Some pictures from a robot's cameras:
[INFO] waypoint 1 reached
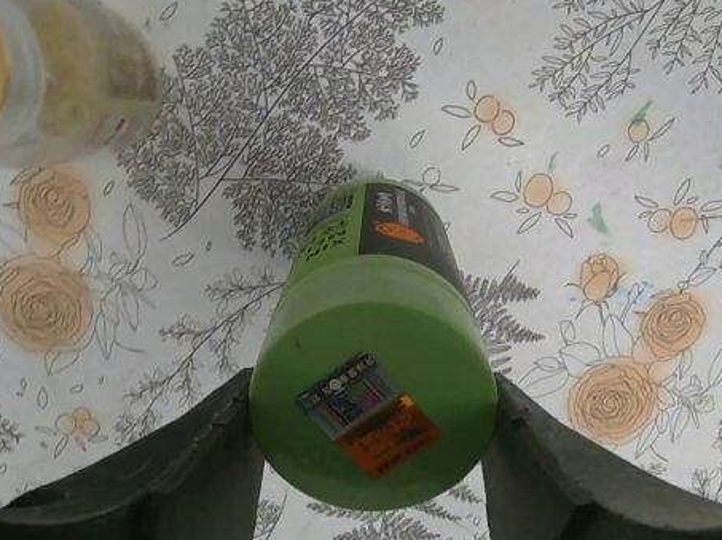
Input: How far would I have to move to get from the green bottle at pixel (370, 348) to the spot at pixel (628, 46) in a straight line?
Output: 17.3 centimeters
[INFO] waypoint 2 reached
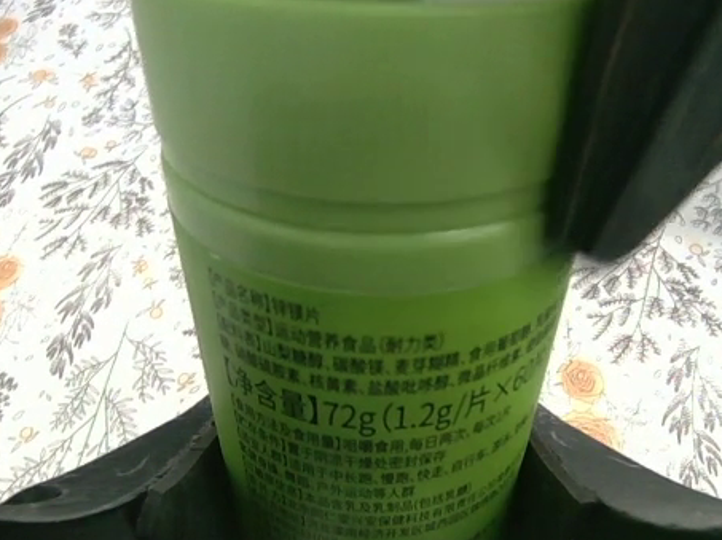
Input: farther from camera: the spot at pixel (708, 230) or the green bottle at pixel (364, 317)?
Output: the spot at pixel (708, 230)
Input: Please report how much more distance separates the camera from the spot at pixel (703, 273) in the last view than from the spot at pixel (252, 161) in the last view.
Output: 36.7 centimeters
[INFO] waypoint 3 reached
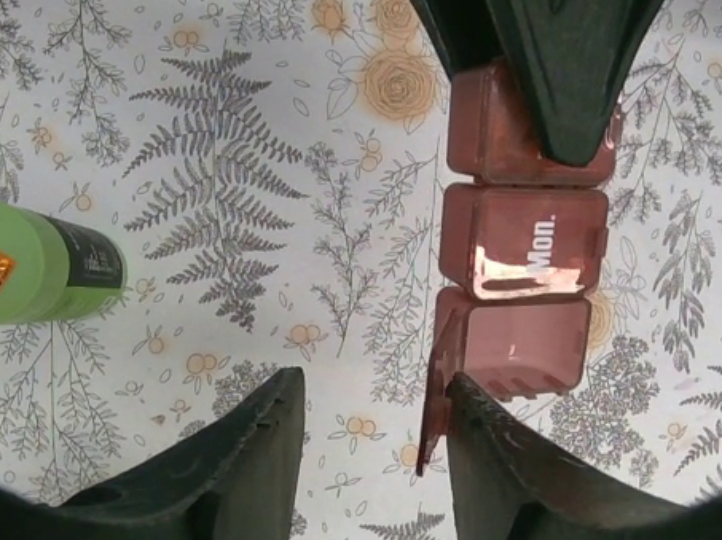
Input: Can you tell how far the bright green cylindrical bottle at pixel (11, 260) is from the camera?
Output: 24.3 centimeters
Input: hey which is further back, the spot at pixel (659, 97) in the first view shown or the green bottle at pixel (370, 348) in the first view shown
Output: the spot at pixel (659, 97) in the first view shown
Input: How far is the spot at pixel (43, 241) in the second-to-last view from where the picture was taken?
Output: 46.5 centimeters
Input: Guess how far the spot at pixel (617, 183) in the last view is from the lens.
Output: 37.0 centimeters
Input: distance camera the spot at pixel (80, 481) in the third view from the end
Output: 8.0 centimeters
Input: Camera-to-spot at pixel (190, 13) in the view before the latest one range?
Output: 5.0 centimeters
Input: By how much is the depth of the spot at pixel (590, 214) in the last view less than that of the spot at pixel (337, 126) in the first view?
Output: 7.5 centimeters
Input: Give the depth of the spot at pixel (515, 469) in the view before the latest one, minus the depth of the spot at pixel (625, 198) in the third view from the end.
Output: -14.6 centimeters
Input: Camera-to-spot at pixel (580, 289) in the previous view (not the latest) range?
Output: 41.9 centimeters
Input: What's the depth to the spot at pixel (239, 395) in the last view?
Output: 35.0 centimeters
